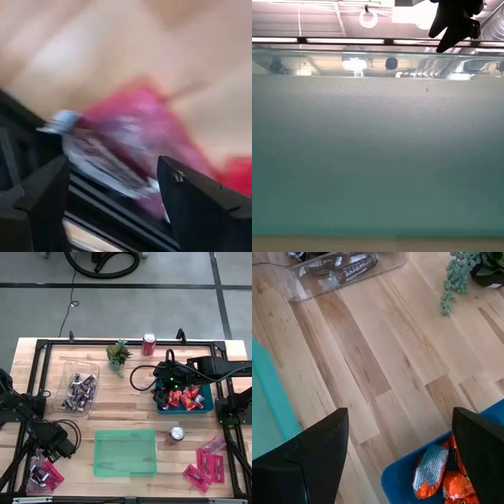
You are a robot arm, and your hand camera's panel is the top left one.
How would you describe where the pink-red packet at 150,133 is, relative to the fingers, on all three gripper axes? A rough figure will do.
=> 2 centimeters to the right; 1 centimeter up; 2 centimeters forward.
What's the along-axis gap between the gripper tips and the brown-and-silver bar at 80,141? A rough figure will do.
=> 2 centimeters.
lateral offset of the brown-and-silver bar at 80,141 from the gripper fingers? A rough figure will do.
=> 2 centimeters to the left.
